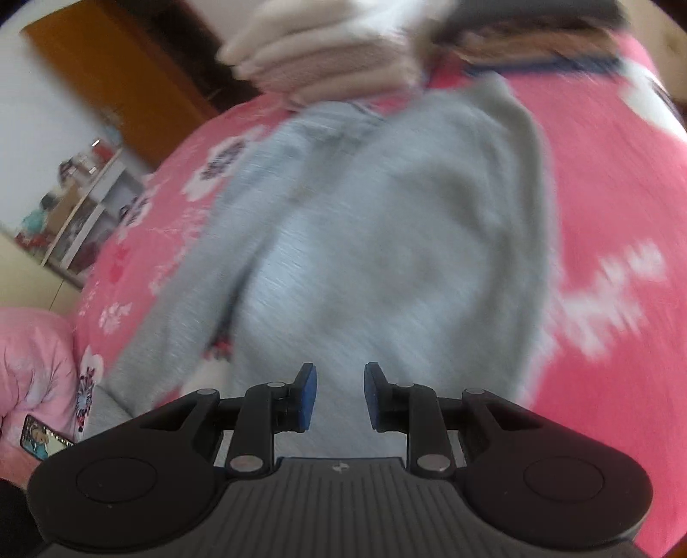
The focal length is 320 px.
Please report the distance between the lens and the grey trousers seen at 378,241.
=> 23.9 cm
Please report the distance between the lens and the surface at 111,132.
=> 149.9 cm
Please report the distance between the lens and the surface at 375,49.
=> 36.8 cm
Please report the distance between the lens and the surface at 562,308.
=> 15.2 cm
